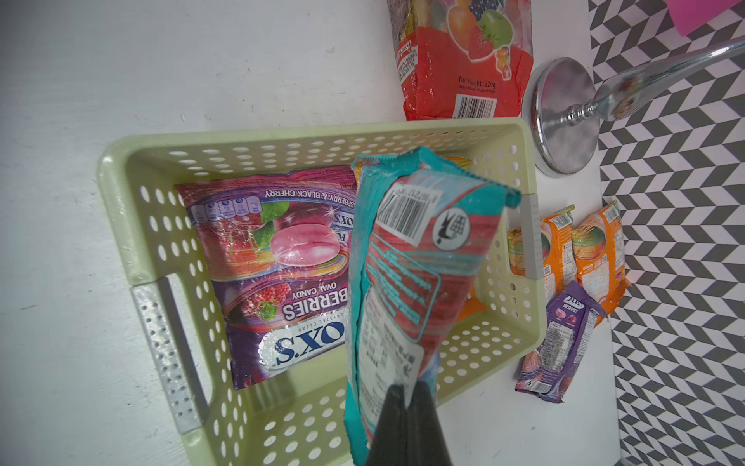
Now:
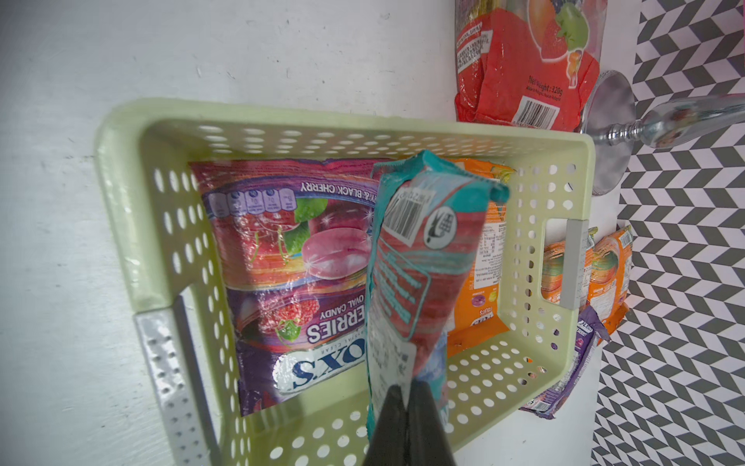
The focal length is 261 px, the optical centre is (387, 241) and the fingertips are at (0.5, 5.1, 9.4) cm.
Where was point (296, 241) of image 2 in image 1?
[264, 237]
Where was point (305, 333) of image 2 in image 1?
[281, 312]
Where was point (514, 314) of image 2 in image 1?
[492, 294]
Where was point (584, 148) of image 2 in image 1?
[518, 129]
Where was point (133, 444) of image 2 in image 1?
[153, 420]
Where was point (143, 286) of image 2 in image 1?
[135, 266]
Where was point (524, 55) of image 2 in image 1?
[451, 60]
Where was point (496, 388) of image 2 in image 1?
[471, 359]
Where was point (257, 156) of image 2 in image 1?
[230, 175]
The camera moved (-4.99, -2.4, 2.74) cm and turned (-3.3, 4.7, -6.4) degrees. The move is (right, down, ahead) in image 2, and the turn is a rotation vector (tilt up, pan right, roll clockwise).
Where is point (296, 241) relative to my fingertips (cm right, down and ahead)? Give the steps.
Same point in image 1: (264, 237)
Lens distortion: small
Without the rotation = (264, 237) rotated by (3.3, -4.7, 6.4) degrees = (238, 206)
Disparity in x = 238 - 296 = -58 px
Pixels from centre = 238 - 387 = -149 px
Depth = (focal length * move right - pixels from centre * move ahead) / disparity = (261 * (-4.99) - (-149) * 2.74) / (-58) = (-1302.39 - (-408.26)) / (-58) = -894.13 / (-58) = 15.4 cm
Right of the camera = (x - centre x) * depth / focal length = (296 - 387) * 15.4 / 261 = -5.4 cm
Down from the camera = (y - centre y) * depth / focal length = (241 - 241) * 15.4 / 261 = 0.0 cm
From the fingertips = (right, down, depth) - fingertips = (-5.4, 0.0, 15.4) - (0.5, 5.1, 9.4) = (-5.9, -5.1, 6.0) cm
Between the fingers? no
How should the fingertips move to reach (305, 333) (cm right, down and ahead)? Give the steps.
Same point in image 1: (281, 312)
Lens distortion: small
Without the rotation = (281, 312) rotated by (3.3, -4.7, 6.4) degrees = (250, 285)
Disparity in x = 250 - 305 = -55 px
Pixels from centre = 250 - 387 = -137 px
Depth = (focal length * move right - pixels from centre * move ahead) / disparity = (261 * (-4.99) - (-137) * 2.74) / (-55) = (-1302.39 - (-375.38)) / (-55) = -927.01 / (-55) = 16.9 cm
Right of the camera: about -5.3 cm
Down from the camera: about 5.6 cm
From the fingertips = (right, down, depth) - fingertips = (-5.3, 5.6, 16.9) - (0.5, 5.1, 9.4) = (-5.8, 0.5, 7.5) cm
Between the fingers? no
